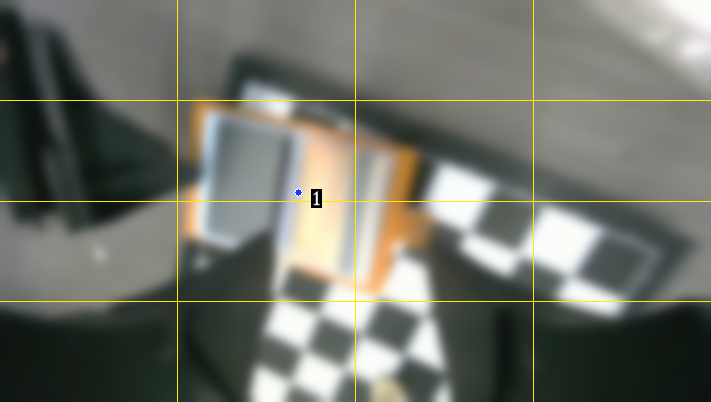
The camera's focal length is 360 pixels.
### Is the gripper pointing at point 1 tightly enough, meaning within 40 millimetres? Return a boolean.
False

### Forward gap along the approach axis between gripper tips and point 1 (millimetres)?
79 millimetres.

